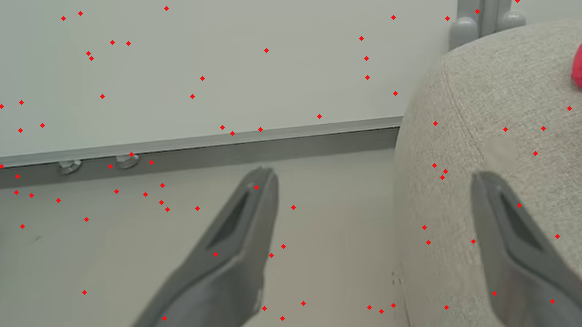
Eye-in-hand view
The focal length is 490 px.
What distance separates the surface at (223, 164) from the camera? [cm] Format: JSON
{"value_cm": 84.8}
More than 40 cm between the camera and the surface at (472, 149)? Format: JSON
{"value": false}
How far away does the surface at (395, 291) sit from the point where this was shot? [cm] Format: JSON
{"value_cm": 60.5}
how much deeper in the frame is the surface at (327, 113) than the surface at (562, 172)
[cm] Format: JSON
{"value_cm": 50.0}
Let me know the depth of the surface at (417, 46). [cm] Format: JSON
{"value_cm": 67.8}
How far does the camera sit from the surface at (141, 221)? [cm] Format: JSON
{"value_cm": 77.2}
